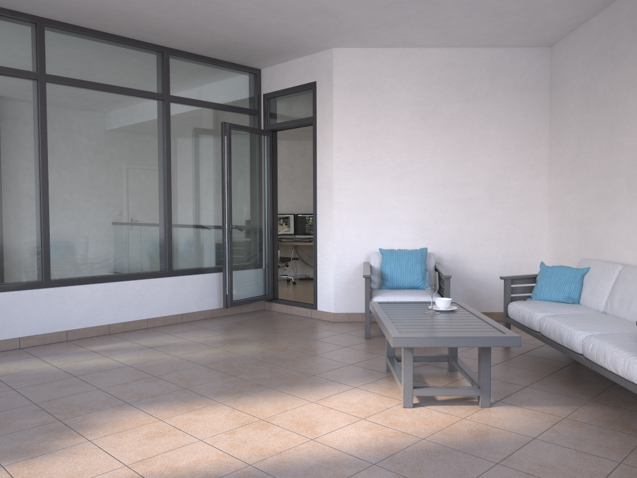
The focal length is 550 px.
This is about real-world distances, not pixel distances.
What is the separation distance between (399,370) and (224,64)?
4.18 metres

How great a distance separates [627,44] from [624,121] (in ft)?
1.97

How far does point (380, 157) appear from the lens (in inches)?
230

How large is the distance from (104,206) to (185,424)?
2994 millimetres

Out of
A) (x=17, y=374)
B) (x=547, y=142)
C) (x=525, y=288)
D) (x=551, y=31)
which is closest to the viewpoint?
(x=17, y=374)

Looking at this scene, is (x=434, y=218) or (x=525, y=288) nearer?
(x=525, y=288)

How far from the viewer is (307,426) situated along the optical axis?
299cm

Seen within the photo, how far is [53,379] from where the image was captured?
12.7 ft

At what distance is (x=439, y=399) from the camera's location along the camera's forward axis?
341cm

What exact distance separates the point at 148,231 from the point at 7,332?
159 cm

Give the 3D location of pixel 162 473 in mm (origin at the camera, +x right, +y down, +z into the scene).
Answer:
(-692, 1038, 2439)

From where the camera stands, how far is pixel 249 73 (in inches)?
258

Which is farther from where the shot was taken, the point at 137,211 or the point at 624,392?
the point at 137,211

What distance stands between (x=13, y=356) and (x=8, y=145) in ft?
5.83

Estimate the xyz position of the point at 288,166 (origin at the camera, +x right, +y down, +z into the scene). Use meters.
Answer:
(-0.57, -1.40, 10.67)

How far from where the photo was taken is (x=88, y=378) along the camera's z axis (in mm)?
3882

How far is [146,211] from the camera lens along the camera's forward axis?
5651 millimetres

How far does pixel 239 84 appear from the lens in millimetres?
6440

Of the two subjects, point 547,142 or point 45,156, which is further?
point 547,142

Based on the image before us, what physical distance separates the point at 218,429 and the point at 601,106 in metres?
4.12

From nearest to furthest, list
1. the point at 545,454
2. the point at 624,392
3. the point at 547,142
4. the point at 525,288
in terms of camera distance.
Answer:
the point at 545,454 < the point at 624,392 < the point at 525,288 < the point at 547,142

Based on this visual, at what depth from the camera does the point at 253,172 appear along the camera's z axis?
6.35 meters

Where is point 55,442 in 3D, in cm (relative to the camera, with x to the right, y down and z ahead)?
(-132, 103, 278)
